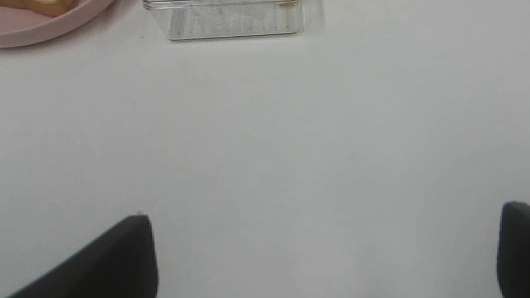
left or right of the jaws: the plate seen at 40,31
left
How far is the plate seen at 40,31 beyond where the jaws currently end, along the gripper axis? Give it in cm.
33
